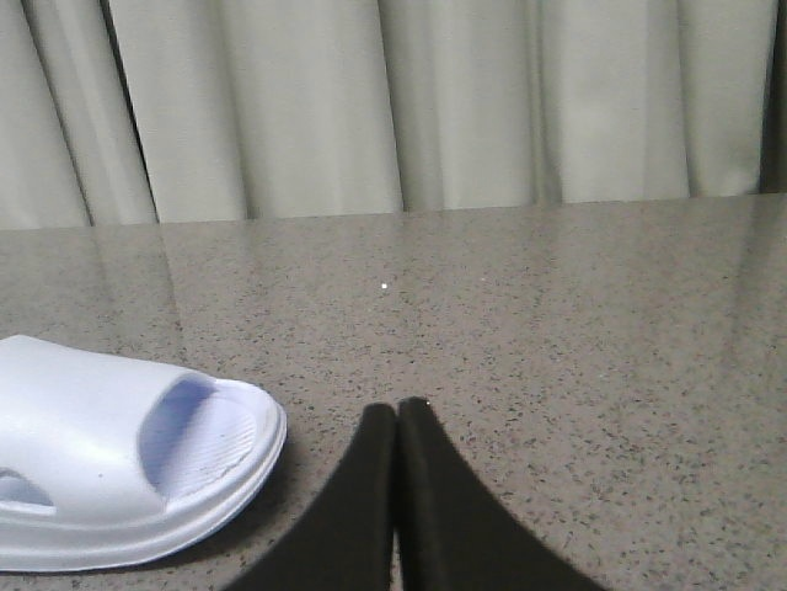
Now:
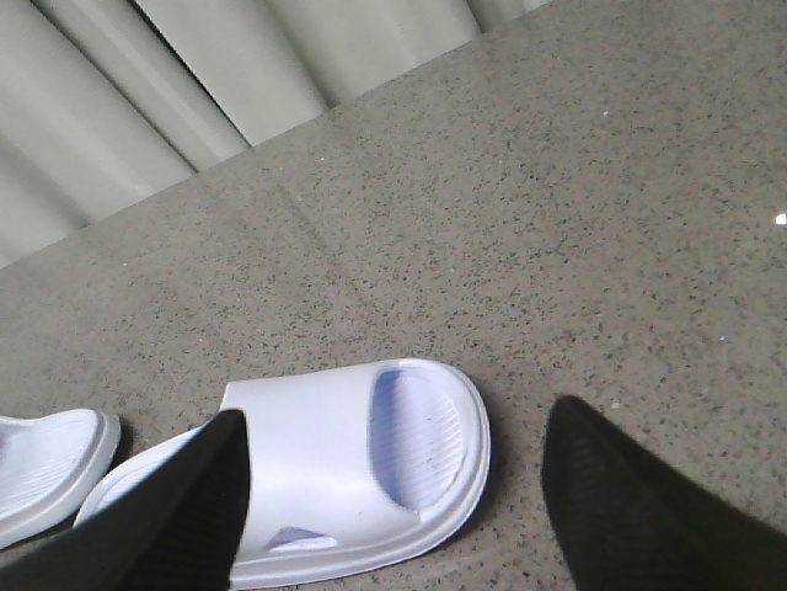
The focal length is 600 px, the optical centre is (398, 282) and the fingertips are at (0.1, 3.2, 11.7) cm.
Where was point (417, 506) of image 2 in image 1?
[169, 494]
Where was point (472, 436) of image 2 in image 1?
[262, 441]
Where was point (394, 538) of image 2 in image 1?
[125, 524]
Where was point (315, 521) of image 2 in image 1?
[43, 471]
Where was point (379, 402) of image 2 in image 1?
[175, 409]
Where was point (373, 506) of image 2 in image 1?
[119, 471]
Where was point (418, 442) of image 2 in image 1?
[200, 455]
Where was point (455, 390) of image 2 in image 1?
[263, 406]
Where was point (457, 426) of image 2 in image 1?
[249, 439]
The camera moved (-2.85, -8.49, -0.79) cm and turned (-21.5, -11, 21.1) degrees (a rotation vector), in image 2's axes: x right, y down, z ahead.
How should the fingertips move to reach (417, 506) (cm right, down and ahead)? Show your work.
In image 1: (169, 494)
Lens distortion: small
Corrected for the turn = (169, 494) rotated by (21.5, 11, -21.1) degrees = (345, 301)
Disparity in y = 301 - 506 = -205 px
Pixels from centre = 301 - 282 = 19 px
Depth = (focal length × move down - pixels from centre × move ahead) / disparity = (600 × (-8.49) - 19 × (-0.79)) / (-205) = (-5094 - (-15.01)) / (-205) = -5078.99 / (-205) = 24.8 cm
Right of the camera = (x - centre x) × depth / focal length = (417 - 398) × 24.8 / 600 = 0.8 cm
Down from the camera = (y - centre y) × depth / focal length = (506 - 282) × 24.8 / 600 = 9.3 cm
Offset = (right, down, depth) - fingertips = (0.8, 9.3, 24.8) - (0.1, 3.2, 11.7) = (0.7, 6.1, 13.1) cm
Would the fingertips close on that exact spot? no
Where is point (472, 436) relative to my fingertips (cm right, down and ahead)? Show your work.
In image 1: (262, 441)
Lens distortion: small
Corrected for the turn = (262, 441) rotated by (21.5, 11, -21.1) degrees = (403, 231)
Disparity in y = 231 - 436 = -205 px
Pixels from centre = 231 - 282 = -51 px
Depth = (focal length × move down - pixels from centre × move ahead) / disparity = (600 × (-8.49) - (-51) × (-0.79)) / (-205) = (-5094 - 40.29) / (-205) = -5134.29 / (-205) = 25.0 cm
Right of the camera = (x - centre x) × depth / focal length = (472 - 398) × 25.0 / 600 = 3.1 cm
Down from the camera = (y - centre y) × depth / focal length = (436 - 282) × 25.0 / 600 = 6.4 cm
Offset = (right, down, depth) - fingertips = (3.1, 6.4, 25.0) - (0.1, 3.2, 11.7) = (3.0, 3.2, 13.3) cm
Would the fingertips close on that exact spot? no
